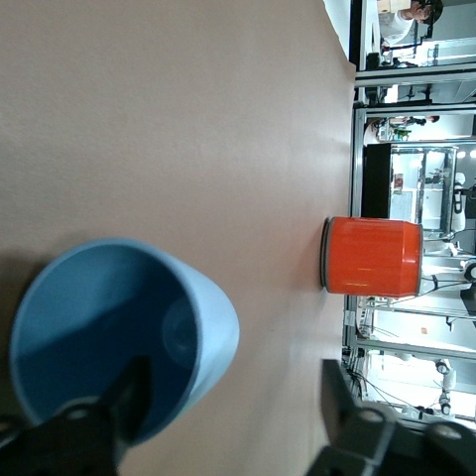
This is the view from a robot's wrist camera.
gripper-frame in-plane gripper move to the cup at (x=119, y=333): left: 2.4 inches, up: 0.5 inches
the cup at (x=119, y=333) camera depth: 7.7 inches
